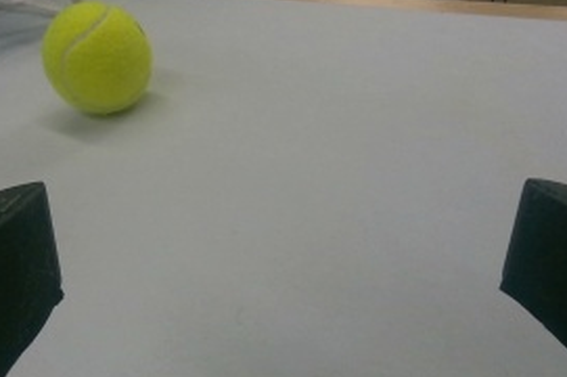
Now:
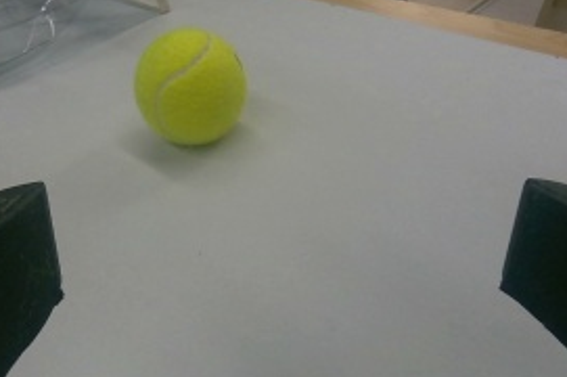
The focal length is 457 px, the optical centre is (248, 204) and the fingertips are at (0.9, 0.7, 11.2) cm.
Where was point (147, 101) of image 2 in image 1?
[54, 70]
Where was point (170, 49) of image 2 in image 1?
[70, 18]
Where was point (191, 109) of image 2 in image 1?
[96, 71]
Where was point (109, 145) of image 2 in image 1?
[27, 125]
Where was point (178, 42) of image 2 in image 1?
[78, 12]
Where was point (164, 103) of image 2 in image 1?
[69, 68]
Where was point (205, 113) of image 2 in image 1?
[110, 74]
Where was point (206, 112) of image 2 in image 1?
[111, 73]
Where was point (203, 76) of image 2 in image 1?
[104, 39]
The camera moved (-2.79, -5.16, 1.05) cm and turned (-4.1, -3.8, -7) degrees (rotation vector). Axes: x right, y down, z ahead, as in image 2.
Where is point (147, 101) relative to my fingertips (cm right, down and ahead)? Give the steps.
In image 1: (54, 70)
Lens distortion: small
Corrected for the turn = (54, 70) rotated by (4.1, 3.8, 7) degrees = (104, 16)
Disparity in y = 16 − 101 = -85 px
Pixels from centre = 16 − 204 = -188 px
Depth = (focal length × move down − pixels from centre × move ahead) / disparity = (457 × (-5.16) − (-188) × 1.05) / (-85) = (-2358.12 − (-197.4)) / (-85) = -2160.72 / (-85) = 25.4 cm
Right of the camera = (x − centre x) × depth / focal length = (147 − 248) × 25.4 / 457 = -5.6 cm
Down from the camera = (y − centre y) × depth / focal length = (101 − 204) × 25.4 / 457 = -5.7 cm
From the fingertips = (right, down, depth) − fingertips = (-5.6, -5.7, 25.4) − (0.9, 0.7, 11.2) = (-6.5, -6.4, 14.2) cm
Between the fingers? no
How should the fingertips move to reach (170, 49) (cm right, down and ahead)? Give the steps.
In image 1: (70, 18)
Lens distortion: small
Corrected for the turn = (70, 18) rotated by (4.1, 3.8, 7) degrees = (125, -36)
Disparity in y = -36 − 49 = -85 px
Pixels from centre = -36 − 204 = -240 px
Depth = (focal length × move down − pixels from centre × move ahead) / disparity = (457 × (-5.16) − (-240) × 1.05) / (-85) = (-2358.12 − (-252)) / (-85) = -2106.12 / (-85) = 24.8 cm
Right of the camera = (x − centre x) × depth / focal length = (170 − 248) × 24.8 / 457 = -4.2 cm
Down from the camera = (y − centre y) × depth / focal length = (49 − 204) × 24.8 / 457 = -8.4 cm
From the fingertips = (right, down, depth) − fingertips = (-4.2, -8.4, 24.8) − (0.9, 0.7, 11.2) = (-5.1, -9.1, 13.6) cm
Between the fingers? no
